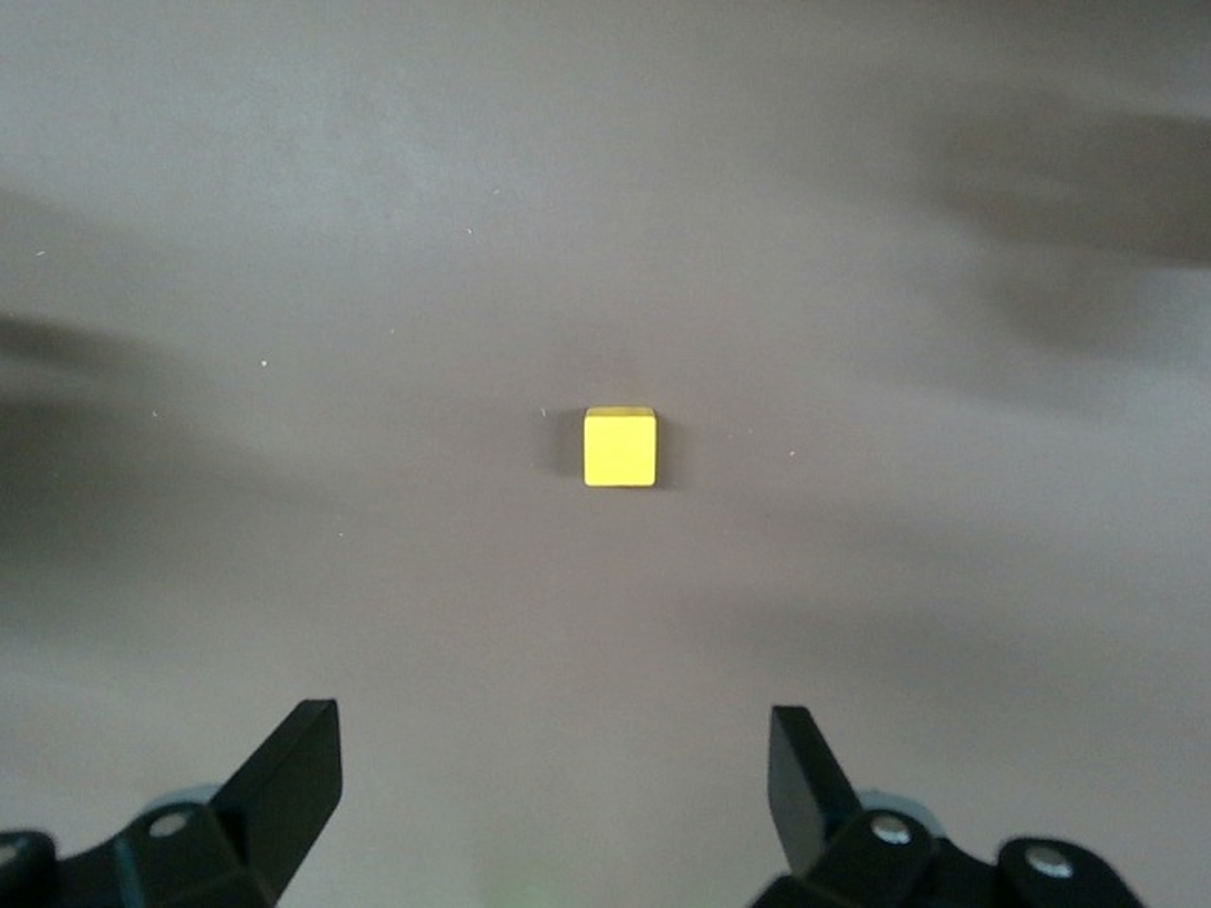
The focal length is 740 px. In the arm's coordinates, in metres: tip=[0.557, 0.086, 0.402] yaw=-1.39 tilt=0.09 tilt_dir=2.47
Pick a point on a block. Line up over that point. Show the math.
Block: at (621, 447)
Going straight down, the gripper lands at: (623, 453)
Offset right in the picture ≈ -0.001 m
Offset up in the picture ≈ 0.004 m
Picture right, in the arm's axes = (cos(yaw), sin(yaw)) = (cos(-1.39), sin(-1.39)) = (0.180, -0.984)
Picture up, in the arm's axes = (-sin(yaw), cos(yaw)) = (0.984, 0.180)
Move = offset right * picture right + offset up * picture up = -0.001 * (0.180, -0.984) + 0.004 * (0.984, 0.180) = (0.004, 0.002) m
Goal = tip + move = (0.557, 0.086) + (0.004, 0.002) = (0.561, 0.088) m
Length of the move = sqrt(0.004^2 + 0.002^2) = 0.004 m
Lined up before the move (within 0.02 m)? 0.004 < 0.02, so yes
